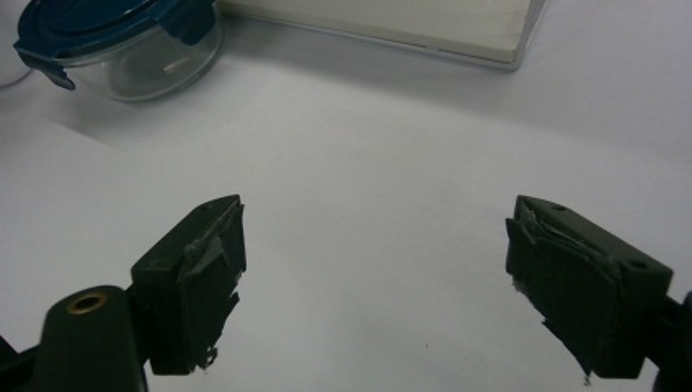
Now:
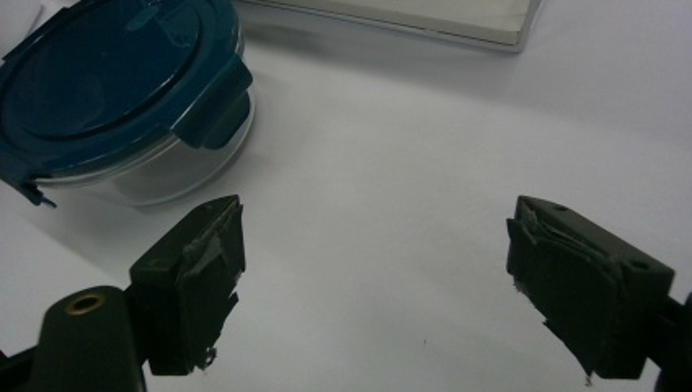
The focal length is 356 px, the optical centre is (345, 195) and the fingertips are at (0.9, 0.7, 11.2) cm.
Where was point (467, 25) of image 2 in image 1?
[465, 44]
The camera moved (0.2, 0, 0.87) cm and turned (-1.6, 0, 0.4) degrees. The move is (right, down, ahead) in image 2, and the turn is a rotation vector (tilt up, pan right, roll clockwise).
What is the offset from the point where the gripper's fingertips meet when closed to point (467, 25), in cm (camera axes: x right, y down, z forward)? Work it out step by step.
Match in image 1: (465, 44)
Lens distortion: small
Without the rotation = (465, 44) rotated by (1.6, 0, -0.4) degrees = (465, 31)
Parallax in y = 31 - 25 = 6 px, too small to triangulate
Depth by eye ≈ 22.6 cm
Right of the camera = (x - centre x) · depth / focal length = (467 - 345) · 22.6 / 356 = 7.7 cm
Down from the camera = (y - centre y) · depth / focal length = (25 - 195) · 22.6 / 356 = -10.8 cm
Offset = (right, down, depth) - fingertips = (7.7, -10.8, 22.6) - (0.9, 0.7, 11.2) = (6.8, -11.5, 11.4) cm
Would closing now pinch that exact spot? no
